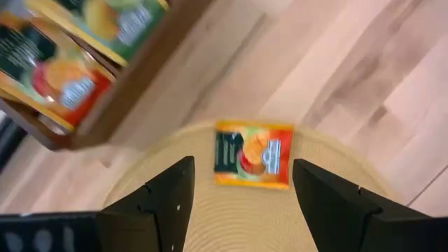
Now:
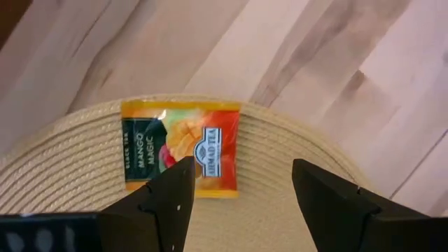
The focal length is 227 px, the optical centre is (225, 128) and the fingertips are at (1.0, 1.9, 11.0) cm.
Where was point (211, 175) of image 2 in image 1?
[272, 172]
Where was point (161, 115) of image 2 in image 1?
[241, 130]
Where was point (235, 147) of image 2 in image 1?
[289, 154]
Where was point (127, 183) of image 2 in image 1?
[215, 174]
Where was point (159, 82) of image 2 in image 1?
[242, 107]
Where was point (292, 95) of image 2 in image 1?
[331, 121]
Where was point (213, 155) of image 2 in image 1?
[274, 159]
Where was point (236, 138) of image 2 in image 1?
[290, 148]
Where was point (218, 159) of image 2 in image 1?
[277, 162]
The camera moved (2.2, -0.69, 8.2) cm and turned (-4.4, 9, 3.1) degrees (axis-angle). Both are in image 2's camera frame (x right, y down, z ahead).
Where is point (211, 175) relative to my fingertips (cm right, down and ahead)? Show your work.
In image 1: (272, 172)
Lens distortion: small
Without the rotation = (272, 172) rotated by (4.4, -9, -3.1) degrees = (237, 152)
Parallax in x = 237 - 211 = 26 px
Pixels from centre = 237 - 225 = 12 px
Depth = (focal length × move right - pixels from centre × move ahead) / parallax = (227 × 2.2 - 12 × 8.2) / 26 = (499.4 - 98.4) / 26 = 401 / 26 = 15.4 cm
Right of the camera = (x - centre x) × depth / focal length = (211 - 225) × 15.4 / 227 = -0.9 cm
Down from the camera = (y - centre y) × depth / focal length = (175 - 128) × 15.4 / 227 = 3.2 cm
Offset = (right, down, depth) - fingertips = (-0.9, 3.2, 15.4) - (1.0, 1.9, 11.0) = (-1.9, 1.3, 4.4) cm
Between the fingers? no
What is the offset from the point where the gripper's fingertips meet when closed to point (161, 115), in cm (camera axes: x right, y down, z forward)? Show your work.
In image 1: (241, 130)
Lens distortion: small
Without the rotation = (241, 130) rotated by (4.4, -9, -3.1) degrees = (205, 113)
Parallax in x = 205 - 161 = 44 px
Pixels from centre = 205 - 225 = -20 px
Depth = (focal length × move right - pixels from centre × move ahead) / parallax = (227 × 2.2 - (-20) × 8.2) / 44 = (499.4 - (-164)) / 44 = 663.4 / 44 = 15.1 cm
Right of the camera = (x - centre x) × depth / focal length = (161 - 225) × 15.1 / 227 = -4.3 cm
Down from the camera = (y - centre y) × depth / focal length = (115 - 128) × 15.1 / 227 = -0.9 cm
Offset = (right, down, depth) - fingertips = (-4.3, -0.9, 15.1) - (1.0, 1.9, 11.0) = (-5.3, -2.8, 4.1) cm
Between the fingers? no
